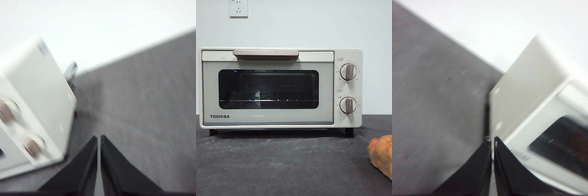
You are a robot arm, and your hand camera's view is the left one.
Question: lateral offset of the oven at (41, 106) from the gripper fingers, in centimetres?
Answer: Looks like 9.7 centimetres left.

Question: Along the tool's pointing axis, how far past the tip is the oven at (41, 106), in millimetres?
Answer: 183 millimetres.

